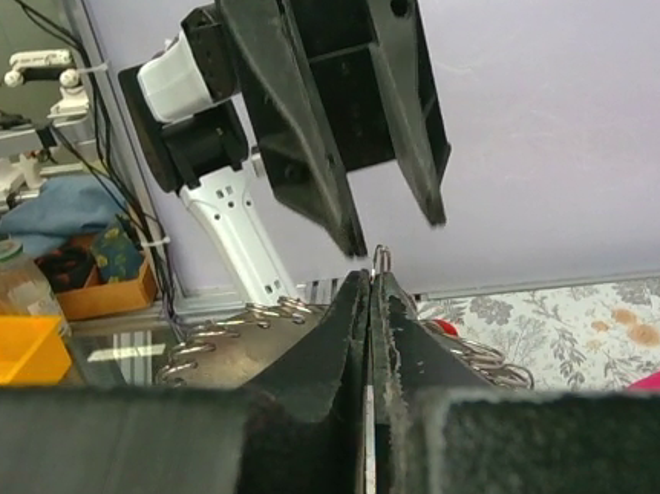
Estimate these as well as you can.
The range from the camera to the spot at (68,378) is 853 millimetres.
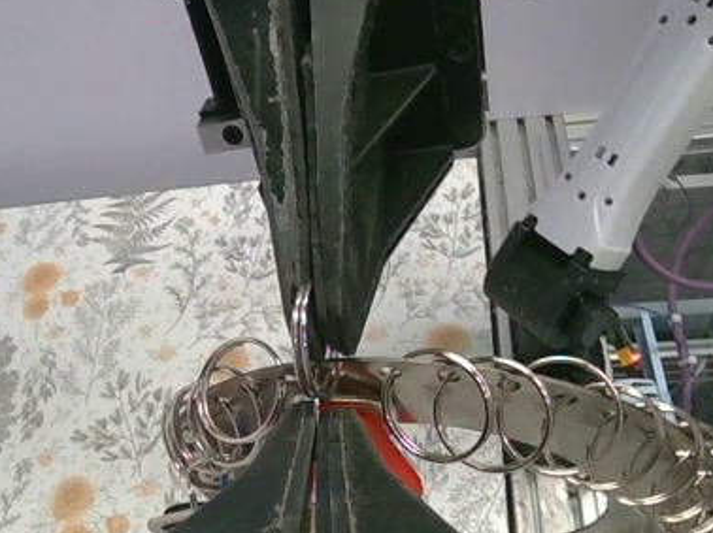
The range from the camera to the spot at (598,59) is 783 millimetres.
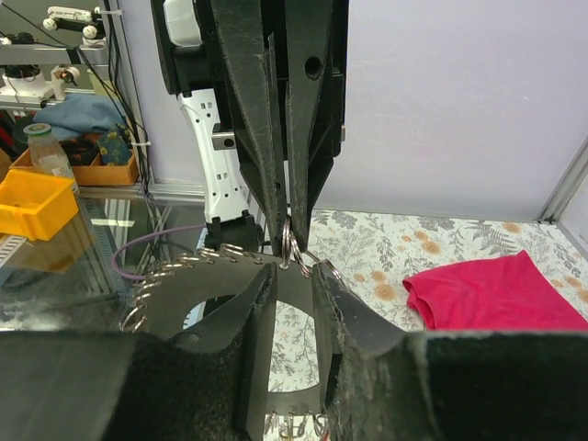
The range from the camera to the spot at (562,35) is 671 millimetres.
